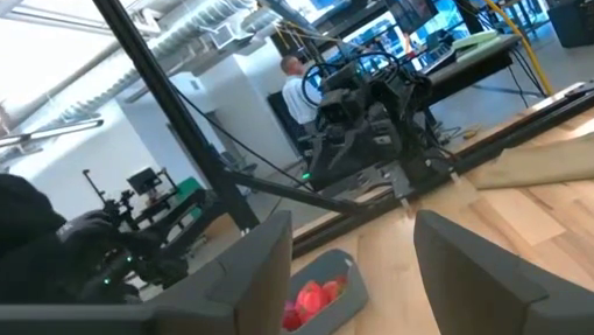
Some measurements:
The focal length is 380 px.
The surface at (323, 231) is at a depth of 0.823m.
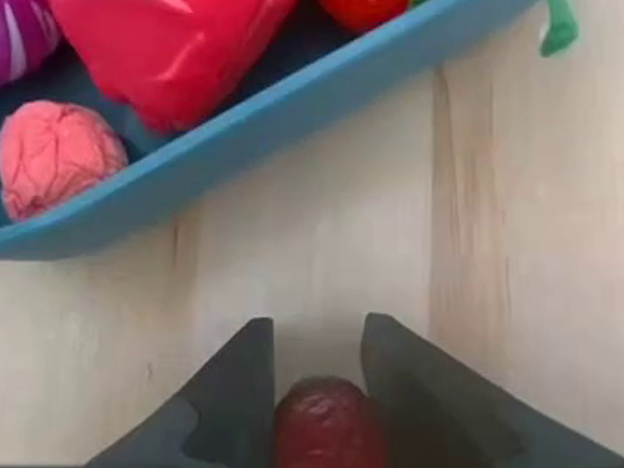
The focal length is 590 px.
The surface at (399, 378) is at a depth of 0.084m.
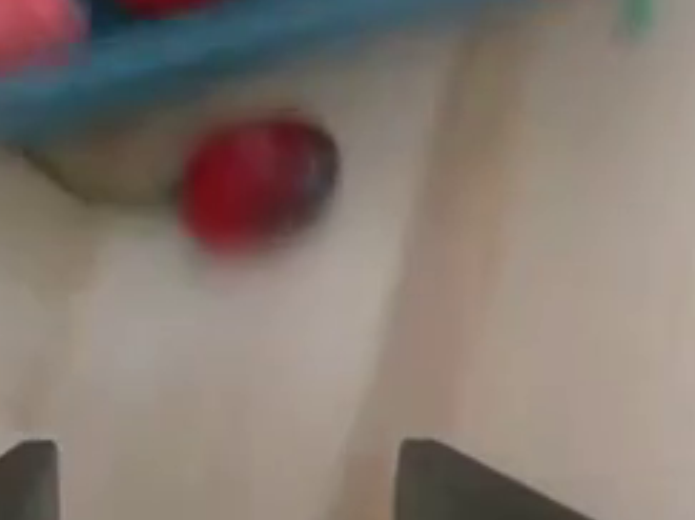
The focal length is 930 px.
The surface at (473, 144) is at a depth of 0.156m.
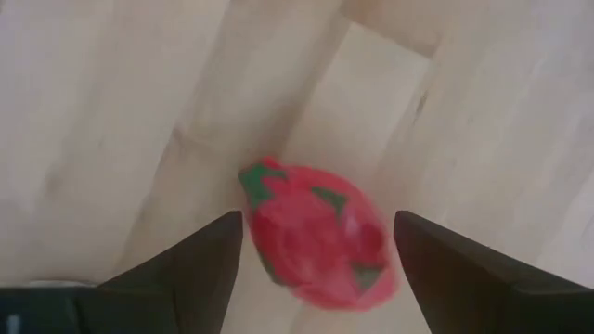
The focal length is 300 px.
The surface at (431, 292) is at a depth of 0.084m.
